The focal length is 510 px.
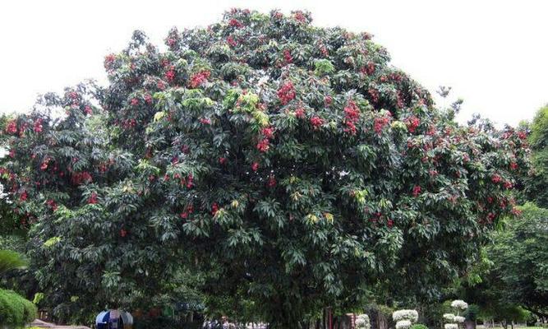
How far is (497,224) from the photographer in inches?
409

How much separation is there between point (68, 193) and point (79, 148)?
2.85ft

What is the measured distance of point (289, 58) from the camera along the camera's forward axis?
33.4ft

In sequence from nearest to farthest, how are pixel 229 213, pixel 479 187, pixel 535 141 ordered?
pixel 229 213 < pixel 479 187 < pixel 535 141

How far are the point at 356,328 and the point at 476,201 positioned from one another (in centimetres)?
1484

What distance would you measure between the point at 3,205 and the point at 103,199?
131 inches

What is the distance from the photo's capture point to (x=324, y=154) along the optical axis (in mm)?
8227

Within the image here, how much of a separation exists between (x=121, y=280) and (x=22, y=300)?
1639 millimetres

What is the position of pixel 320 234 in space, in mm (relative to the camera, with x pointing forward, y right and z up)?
(7727, 706, -1059)

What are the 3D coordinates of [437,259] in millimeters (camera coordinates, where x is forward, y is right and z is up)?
(9164, 2925, -1698)

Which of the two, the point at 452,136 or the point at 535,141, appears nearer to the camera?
the point at 452,136

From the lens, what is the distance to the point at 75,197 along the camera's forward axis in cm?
945

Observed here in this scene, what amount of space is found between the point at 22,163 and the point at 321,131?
212 inches

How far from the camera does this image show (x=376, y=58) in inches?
413

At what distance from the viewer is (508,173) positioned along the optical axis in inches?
371

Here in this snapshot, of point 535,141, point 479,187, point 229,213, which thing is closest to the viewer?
point 229,213

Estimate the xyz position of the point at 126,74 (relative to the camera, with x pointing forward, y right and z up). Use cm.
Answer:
(1019, -292, 179)

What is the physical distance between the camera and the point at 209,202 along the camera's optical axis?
26.4ft

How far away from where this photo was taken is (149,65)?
10.5 meters

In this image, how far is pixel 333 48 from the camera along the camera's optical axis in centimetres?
1080

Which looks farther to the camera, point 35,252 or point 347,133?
point 35,252

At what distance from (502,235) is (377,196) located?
1447 centimetres

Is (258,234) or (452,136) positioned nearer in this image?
(258,234)
